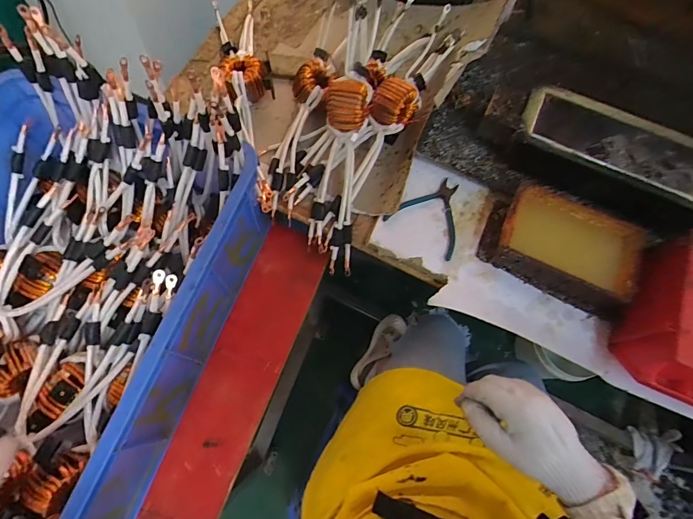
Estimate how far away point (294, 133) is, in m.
0.65
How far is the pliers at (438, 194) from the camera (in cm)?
65.4
